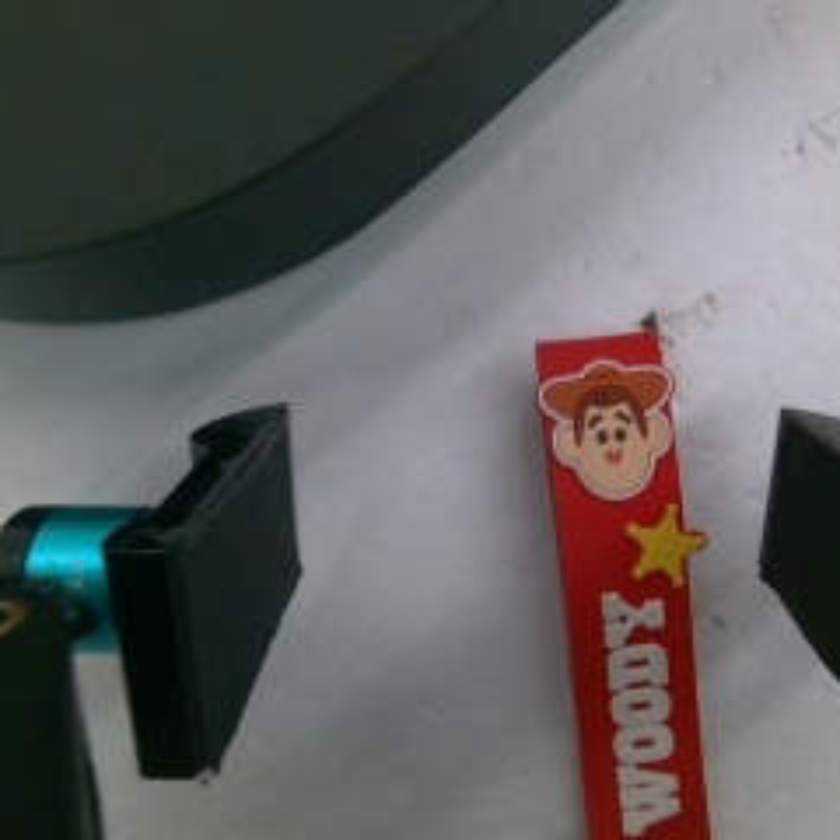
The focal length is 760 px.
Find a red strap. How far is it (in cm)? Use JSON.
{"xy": [628, 593], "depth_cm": 9.8}
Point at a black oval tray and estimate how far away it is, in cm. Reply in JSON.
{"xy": [155, 246], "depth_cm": 9.1}
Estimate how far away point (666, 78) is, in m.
0.120
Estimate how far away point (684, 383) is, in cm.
11.4
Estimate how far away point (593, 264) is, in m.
0.116
